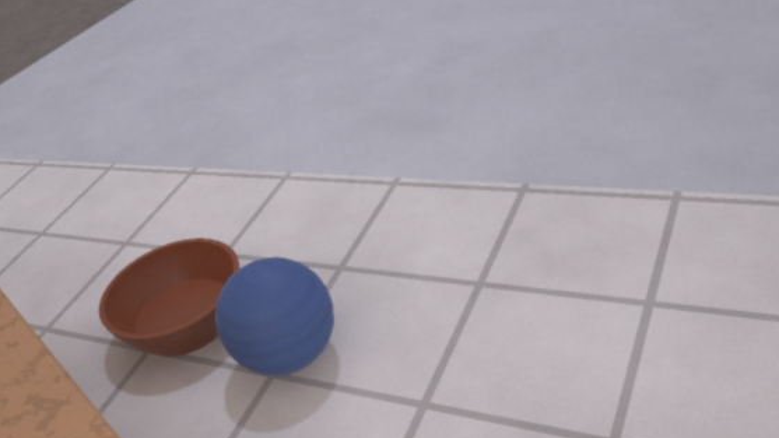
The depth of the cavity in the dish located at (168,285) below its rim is 1.4 cm.
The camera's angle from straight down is 55 deg.
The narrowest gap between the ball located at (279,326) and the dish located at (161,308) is 0.6 cm.
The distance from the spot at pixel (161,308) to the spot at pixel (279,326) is 8.2 cm.
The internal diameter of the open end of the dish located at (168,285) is 5.1 cm.
